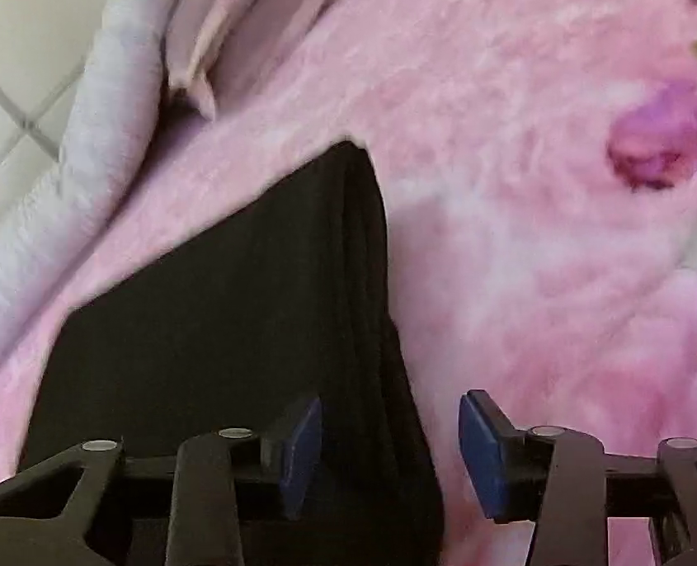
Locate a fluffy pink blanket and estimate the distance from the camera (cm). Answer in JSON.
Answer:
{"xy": [517, 99], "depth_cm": 31.2}

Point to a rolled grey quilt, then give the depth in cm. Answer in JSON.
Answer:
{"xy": [113, 82], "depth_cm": 80.0}

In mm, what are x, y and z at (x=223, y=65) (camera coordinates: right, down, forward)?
(-172, -293, 788)

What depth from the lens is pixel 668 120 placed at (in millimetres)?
218

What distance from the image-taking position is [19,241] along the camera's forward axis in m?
0.814

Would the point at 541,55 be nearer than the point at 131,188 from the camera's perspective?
Yes

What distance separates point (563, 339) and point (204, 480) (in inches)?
5.83

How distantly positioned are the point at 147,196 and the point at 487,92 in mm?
599

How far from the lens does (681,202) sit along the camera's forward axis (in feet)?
0.637

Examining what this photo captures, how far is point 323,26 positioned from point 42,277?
530 mm

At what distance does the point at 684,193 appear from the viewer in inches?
7.68

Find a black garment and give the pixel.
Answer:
(253,313)

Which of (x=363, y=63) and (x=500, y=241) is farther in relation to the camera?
(x=363, y=63)

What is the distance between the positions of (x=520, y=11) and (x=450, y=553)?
1.209 ft

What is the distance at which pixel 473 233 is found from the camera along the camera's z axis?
10.50 inches

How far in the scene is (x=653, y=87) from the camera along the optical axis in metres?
0.235

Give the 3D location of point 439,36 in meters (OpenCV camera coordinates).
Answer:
(0.073, -0.202, 0.473)

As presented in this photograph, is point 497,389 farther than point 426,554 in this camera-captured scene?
Yes

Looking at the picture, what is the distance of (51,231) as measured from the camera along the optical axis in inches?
31.68

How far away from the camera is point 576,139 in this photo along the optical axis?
0.253m
